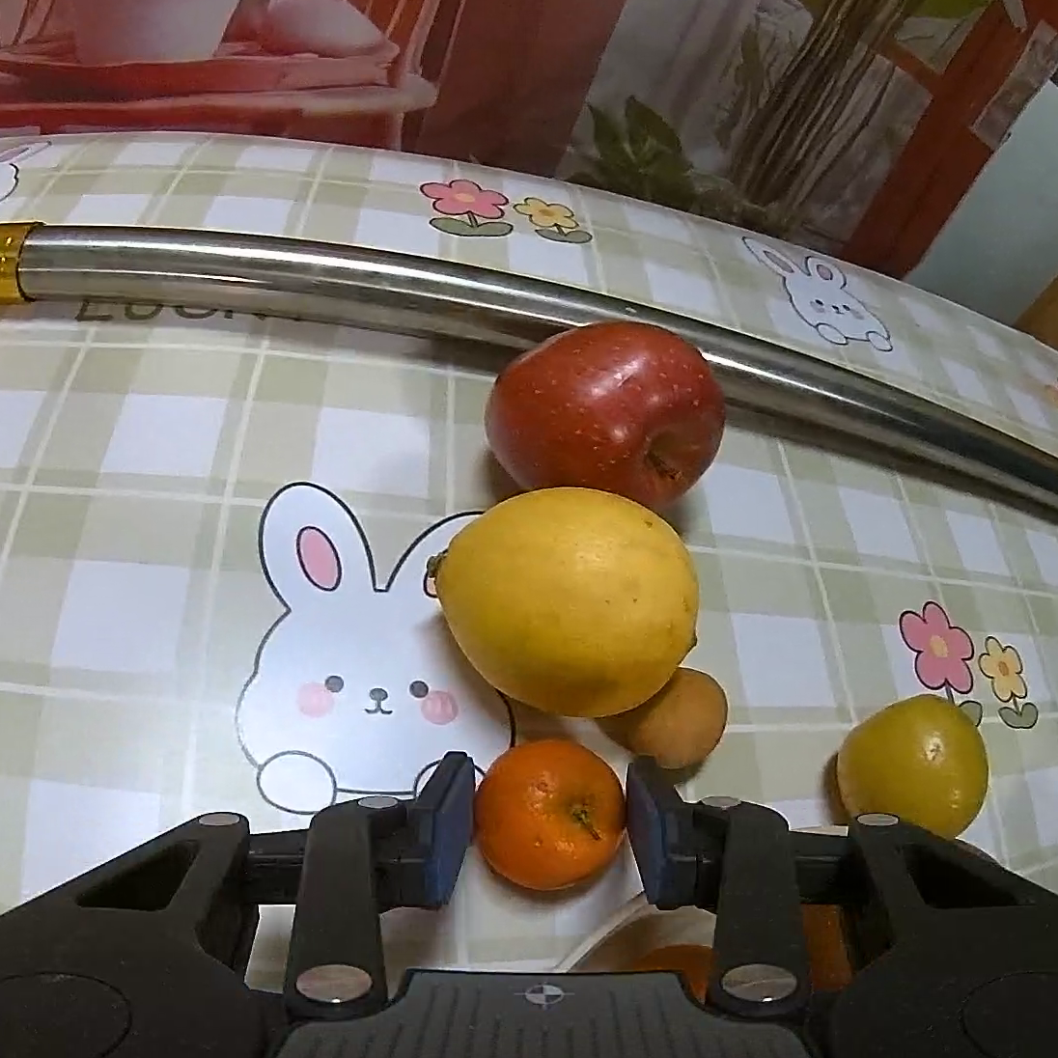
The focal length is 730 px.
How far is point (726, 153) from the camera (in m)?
0.488
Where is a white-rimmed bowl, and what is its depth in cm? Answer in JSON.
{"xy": [609, 932], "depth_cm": 13.7}
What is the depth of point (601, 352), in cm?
18.0
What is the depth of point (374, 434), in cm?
20.9
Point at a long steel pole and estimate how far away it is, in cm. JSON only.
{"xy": [464, 286], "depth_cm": 22.0}
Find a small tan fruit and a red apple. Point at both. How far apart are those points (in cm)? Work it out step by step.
Small tan fruit: pixel (682, 720), depth ≈ 17.3 cm
Red apple: pixel (604, 416), depth ≈ 17.8 cm
Difference across the image ≈ 7.7 cm
Depth difference = 17.8 - 17.3 = 0.5 cm
Distance = √(difference across the image² + depth difference²) = √(7.7² + 0.5²) = 7.7 cm
